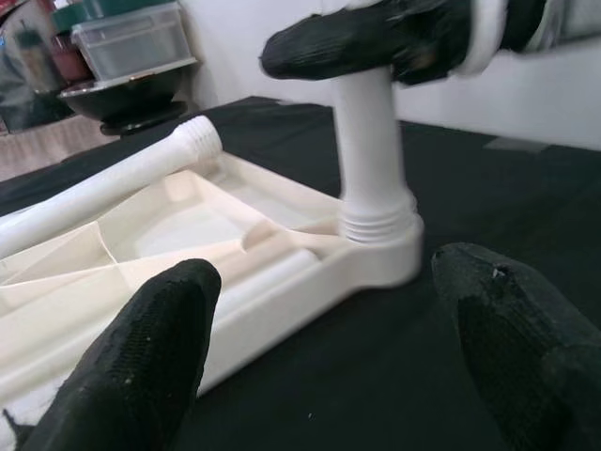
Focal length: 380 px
The camera's distance to point x=521, y=234 comes out to twenty-nine centimetres.
Point x=398, y=341 sits twenty-two centimetres from the camera.
The z-distance from the camera to point x=317, y=42 is eighteen centimetres.
Relative to the camera, point x=295, y=400 sits at a depth of twenty-one centimetres.
Of point x=473, y=41 and point x=456, y=248, the one in front from the camera's view is point x=456, y=248.
